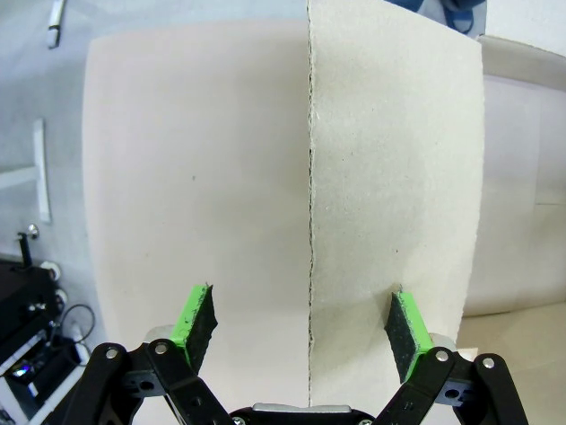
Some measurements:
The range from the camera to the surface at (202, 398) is 7.4 cm.
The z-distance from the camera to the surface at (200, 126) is 27.7 cm.
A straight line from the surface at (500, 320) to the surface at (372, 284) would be 26.2 cm long.
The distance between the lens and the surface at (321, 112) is 11.5 cm.
